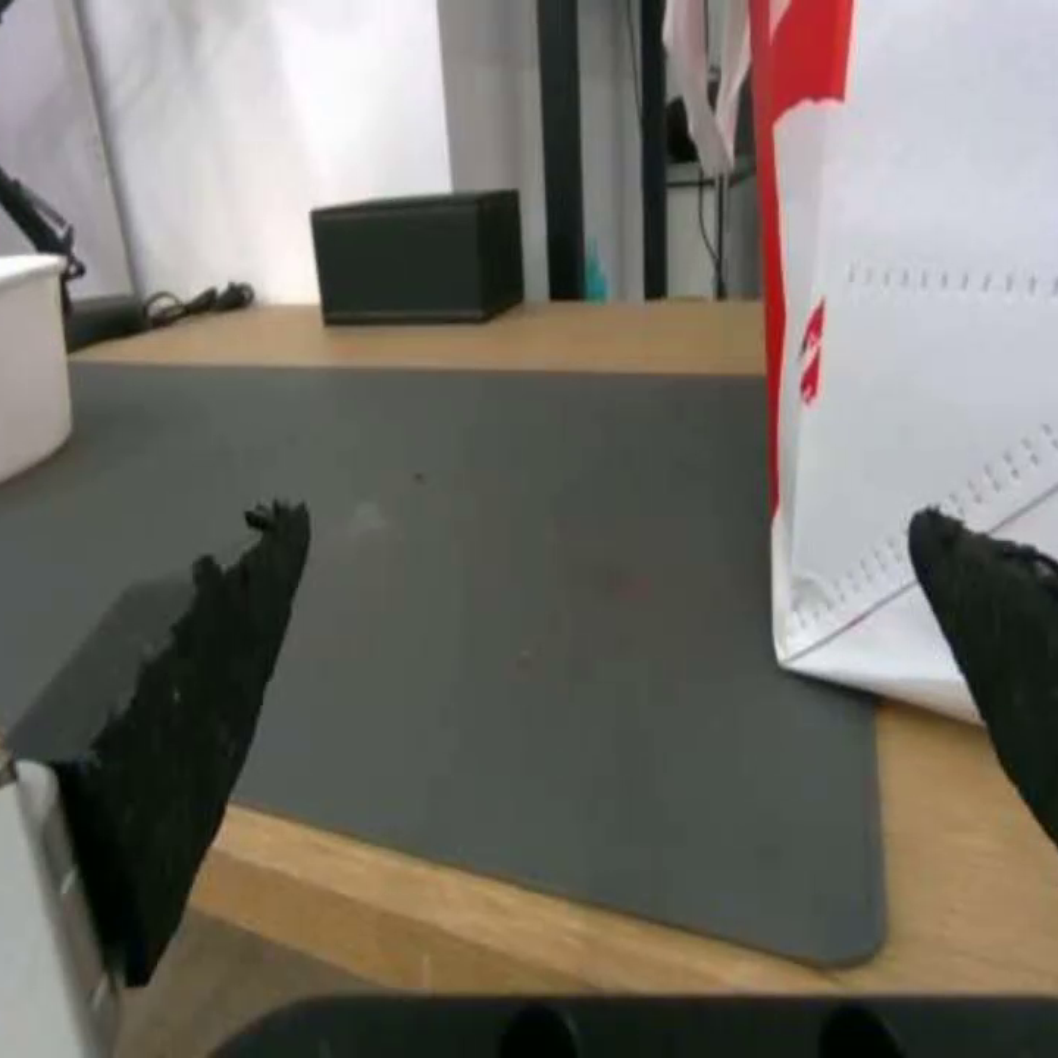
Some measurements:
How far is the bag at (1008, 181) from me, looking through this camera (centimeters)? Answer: approx. 17.3 cm
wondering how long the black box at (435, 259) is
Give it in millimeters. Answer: approx. 230 mm
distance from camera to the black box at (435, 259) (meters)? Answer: approx. 0.745 m
